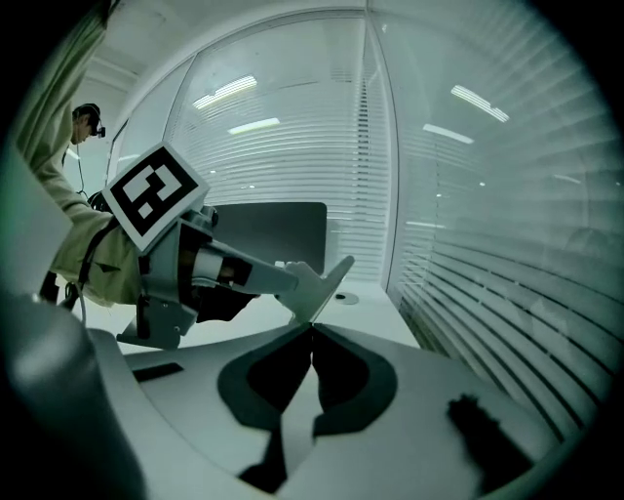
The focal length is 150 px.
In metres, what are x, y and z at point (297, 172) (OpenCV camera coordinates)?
(-0.054, -0.274, 0.493)

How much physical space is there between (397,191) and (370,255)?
0.233m

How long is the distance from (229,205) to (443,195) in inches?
25.18

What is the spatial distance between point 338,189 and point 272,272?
438mm

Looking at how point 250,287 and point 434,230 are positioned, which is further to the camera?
point 434,230

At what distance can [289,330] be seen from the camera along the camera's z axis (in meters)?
0.088

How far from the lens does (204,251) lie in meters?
0.098

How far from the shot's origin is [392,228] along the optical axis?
0.451 metres

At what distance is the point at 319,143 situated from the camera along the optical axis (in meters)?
0.464

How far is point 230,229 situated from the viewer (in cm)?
50.8

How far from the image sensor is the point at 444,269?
9.49 inches

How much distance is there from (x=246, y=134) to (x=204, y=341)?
712 millimetres

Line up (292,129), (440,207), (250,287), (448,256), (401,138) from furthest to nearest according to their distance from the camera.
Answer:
1. (292,129)
2. (401,138)
3. (440,207)
4. (448,256)
5. (250,287)

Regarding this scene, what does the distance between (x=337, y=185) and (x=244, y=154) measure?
0.402 m

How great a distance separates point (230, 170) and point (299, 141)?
310 millimetres

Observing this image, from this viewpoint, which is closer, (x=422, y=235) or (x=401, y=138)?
(x=422, y=235)

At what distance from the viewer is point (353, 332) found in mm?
83

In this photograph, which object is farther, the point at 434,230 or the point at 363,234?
the point at 363,234

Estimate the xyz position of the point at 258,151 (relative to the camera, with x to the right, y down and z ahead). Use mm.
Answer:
(-212, -380, 500)

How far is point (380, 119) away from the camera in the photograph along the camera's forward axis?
1.358 feet

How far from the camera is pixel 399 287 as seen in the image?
1.499 ft

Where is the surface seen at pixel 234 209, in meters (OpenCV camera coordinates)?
(-0.286, -0.143, 0.492)

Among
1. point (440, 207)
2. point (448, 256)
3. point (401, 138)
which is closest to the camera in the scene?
point (448, 256)
